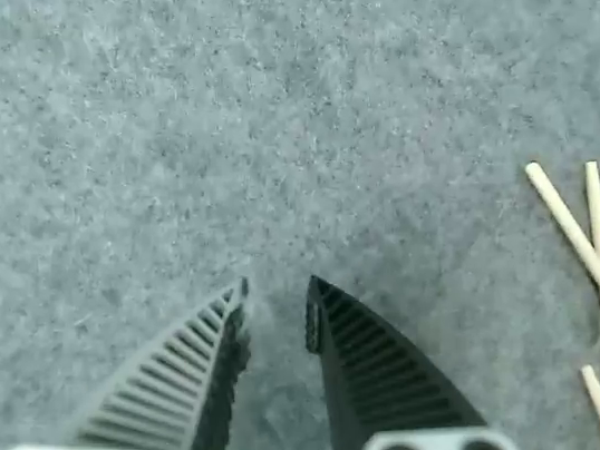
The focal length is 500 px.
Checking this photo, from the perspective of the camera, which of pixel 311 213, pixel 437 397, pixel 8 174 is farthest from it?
pixel 311 213

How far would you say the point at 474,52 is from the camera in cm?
21.0

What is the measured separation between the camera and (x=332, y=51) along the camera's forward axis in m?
0.190

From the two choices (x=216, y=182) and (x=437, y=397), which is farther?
(x=216, y=182)

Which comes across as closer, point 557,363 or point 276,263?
point 276,263

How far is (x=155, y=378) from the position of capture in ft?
0.308

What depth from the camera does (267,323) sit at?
167mm

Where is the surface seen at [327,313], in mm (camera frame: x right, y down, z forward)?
(6, 21, 118)

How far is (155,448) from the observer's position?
0.079 meters

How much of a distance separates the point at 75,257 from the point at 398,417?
111 millimetres

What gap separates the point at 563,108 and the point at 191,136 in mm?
160

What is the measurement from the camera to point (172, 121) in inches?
6.60

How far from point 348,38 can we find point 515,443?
16.3 centimetres

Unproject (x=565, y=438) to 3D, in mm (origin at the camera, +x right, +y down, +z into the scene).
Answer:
(101, 81, 195)

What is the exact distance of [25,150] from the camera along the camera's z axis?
153 millimetres

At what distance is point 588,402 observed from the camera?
20.1 cm

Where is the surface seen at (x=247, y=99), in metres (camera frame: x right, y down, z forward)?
(-0.019, -0.044, 0.177)

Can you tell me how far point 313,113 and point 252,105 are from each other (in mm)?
23

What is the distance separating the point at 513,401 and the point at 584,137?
0.116 m

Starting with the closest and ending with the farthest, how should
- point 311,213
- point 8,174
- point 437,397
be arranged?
1. point 437,397
2. point 8,174
3. point 311,213

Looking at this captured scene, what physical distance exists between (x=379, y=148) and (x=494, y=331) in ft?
0.267

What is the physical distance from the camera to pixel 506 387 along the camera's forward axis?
191 mm
